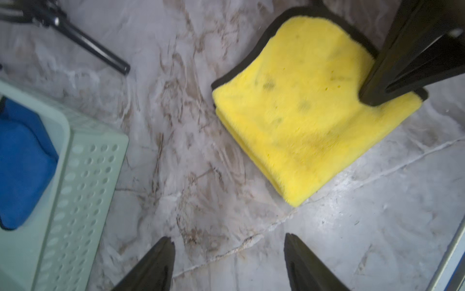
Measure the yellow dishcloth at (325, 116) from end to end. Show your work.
Physical size ≈ 13.7 cm
Opposite edges: (265, 46), (359, 156)
Size in the image = √((359 − 265)² + (156 − 46)²) = 145 px
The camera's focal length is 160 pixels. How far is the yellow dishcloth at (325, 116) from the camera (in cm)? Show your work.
Distance = focal length × physical size / size in the image = 160 × 13.7 / 145 = 15.1 cm
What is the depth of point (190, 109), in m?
0.21
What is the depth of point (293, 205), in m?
0.16
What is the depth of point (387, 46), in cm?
12.6
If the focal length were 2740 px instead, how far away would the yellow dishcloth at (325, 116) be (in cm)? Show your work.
Distance = focal length × physical size / size in the image = 2740 × 13.7 / 145 = 258.9 cm
